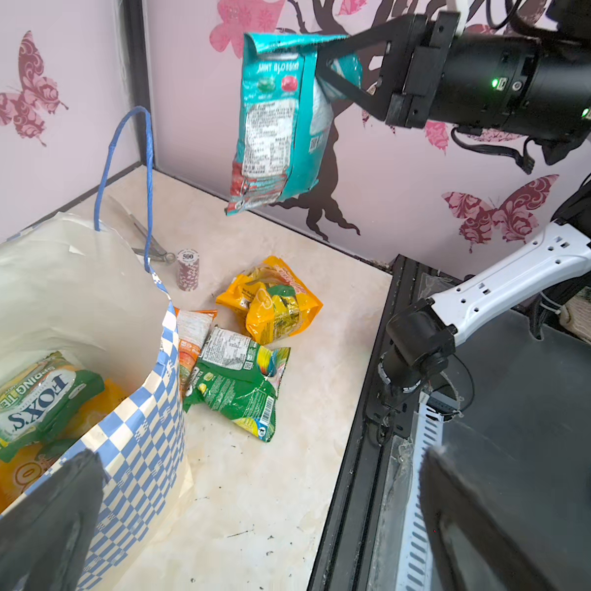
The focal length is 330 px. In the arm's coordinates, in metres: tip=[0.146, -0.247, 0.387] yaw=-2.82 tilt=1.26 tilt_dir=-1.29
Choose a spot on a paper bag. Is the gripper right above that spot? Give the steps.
Paper bag: at (132, 450)
Where the gripper would land: below the picture
Offset right in the picture ≈ -0.069 m
Offset up in the picture ≈ 0.053 m
Picture right, in the arm's axes = (cos(yaw), sin(yaw)) = (cos(-2.82), sin(-2.82)) = (-0.949, -0.316)
Picture up, in the arm's axes = (-sin(yaw), cos(yaw)) = (0.316, -0.949)
Move = offset right · picture right + offset up · picture up = -0.069 · (-0.949, -0.316) + 0.053 · (0.316, -0.949) = (0.082, -0.028) m
Target = tip + move = (0.146, -0.247) + (0.082, -0.028) = (0.228, -0.275) m
Length of the move = √(0.082² + (-0.028)²) = 0.087 m
Lined up (within 0.02 m)? 0.087 ≥ 0.02, so no
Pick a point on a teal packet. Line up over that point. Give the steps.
Teal packet: at (269, 129)
Where the gripper would land: below the picture
Offset right in the picture ≈ 0.015 m
Offset up in the picture ≈ 0.268 m
Picture right, in the arm's axes = (cos(yaw), sin(yaw)) = (cos(-2.82), sin(-2.82)) = (-0.949, -0.316)
Picture up, in the arm's axes = (-sin(yaw), cos(yaw)) = (0.316, -0.949)
Move = offset right · picture right + offset up · picture up = 0.015 · (-0.949, -0.316) + 0.268 · (0.316, -0.949) = (0.070, -0.259) m
Target = tip + move = (0.146, -0.247) + (0.070, -0.259) = (0.216, -0.506) m
Length of the move = √(0.070² + (-0.259)²) = 0.268 m
Lined up already (within 0.02 m)? 0.268 ≥ 0.02, so no
